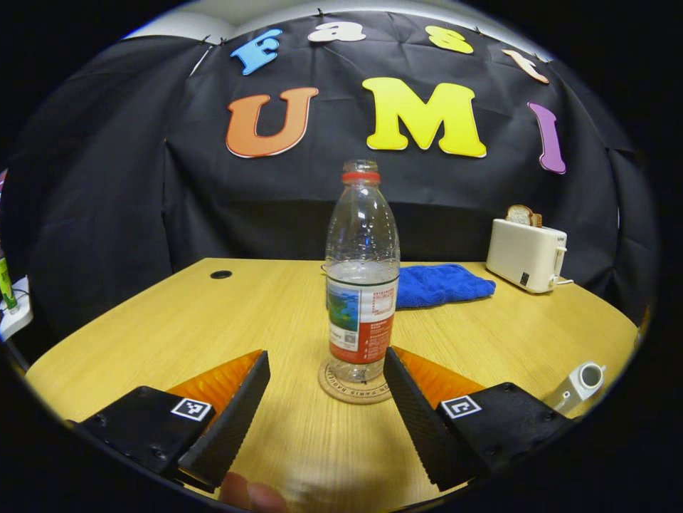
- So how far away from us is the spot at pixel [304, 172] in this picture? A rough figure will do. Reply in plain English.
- Around 0.55 meters.
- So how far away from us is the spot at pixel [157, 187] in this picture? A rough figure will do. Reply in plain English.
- Around 0.54 meters.
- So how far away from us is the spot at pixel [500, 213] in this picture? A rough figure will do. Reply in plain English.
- Around 0.52 meters.
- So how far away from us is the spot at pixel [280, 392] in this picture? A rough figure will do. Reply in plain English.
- Around 0.17 meters.
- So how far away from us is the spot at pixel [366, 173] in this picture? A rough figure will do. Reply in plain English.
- Around 0.16 meters.
